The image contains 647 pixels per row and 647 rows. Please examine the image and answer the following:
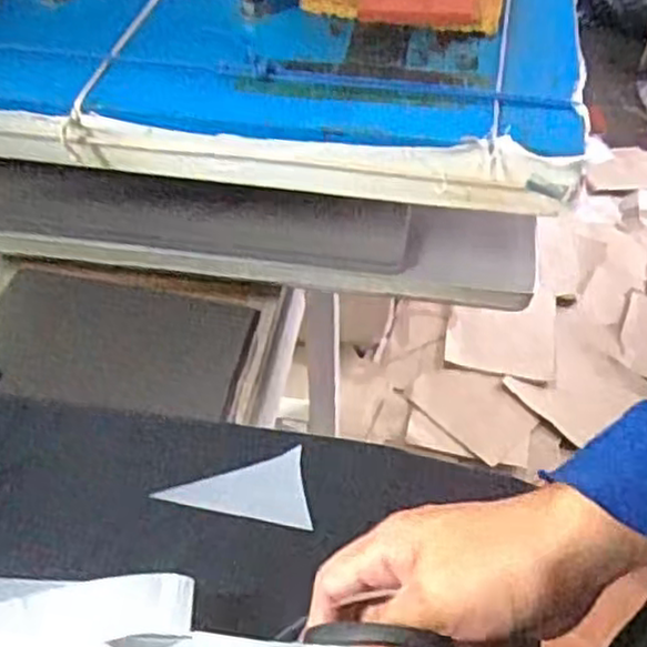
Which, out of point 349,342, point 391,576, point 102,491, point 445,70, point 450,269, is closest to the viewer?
point 391,576

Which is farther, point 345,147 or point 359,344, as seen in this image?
point 359,344

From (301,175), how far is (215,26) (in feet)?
0.41

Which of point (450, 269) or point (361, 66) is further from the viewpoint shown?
point (450, 269)

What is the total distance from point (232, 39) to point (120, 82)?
0.08m

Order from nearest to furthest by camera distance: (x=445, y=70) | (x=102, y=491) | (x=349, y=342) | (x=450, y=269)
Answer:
1. (x=102, y=491)
2. (x=445, y=70)
3. (x=450, y=269)
4. (x=349, y=342)

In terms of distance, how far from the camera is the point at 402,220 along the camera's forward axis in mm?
571

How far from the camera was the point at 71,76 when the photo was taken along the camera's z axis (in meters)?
0.52

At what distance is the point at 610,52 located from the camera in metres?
2.32

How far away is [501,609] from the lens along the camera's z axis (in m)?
0.31

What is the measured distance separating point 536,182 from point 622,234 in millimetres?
1520

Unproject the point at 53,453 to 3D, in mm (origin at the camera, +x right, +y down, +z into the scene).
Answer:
(-157, 75, 469)

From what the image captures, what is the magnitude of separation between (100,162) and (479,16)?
0.910 ft

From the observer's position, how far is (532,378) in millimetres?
1562

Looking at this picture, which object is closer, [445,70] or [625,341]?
[445,70]

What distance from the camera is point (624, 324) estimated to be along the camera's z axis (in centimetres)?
167.7

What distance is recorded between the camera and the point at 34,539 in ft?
1.45

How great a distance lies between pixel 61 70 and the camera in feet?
1.70

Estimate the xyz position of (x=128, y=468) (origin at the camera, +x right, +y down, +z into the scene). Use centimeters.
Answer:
(-11.2, 8.3, 46.4)

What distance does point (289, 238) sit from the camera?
586mm

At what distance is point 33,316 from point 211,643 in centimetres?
36.1

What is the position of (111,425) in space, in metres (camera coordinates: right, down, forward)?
(-0.128, 0.061, 0.486)

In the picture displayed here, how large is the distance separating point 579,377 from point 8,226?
119.3 centimetres
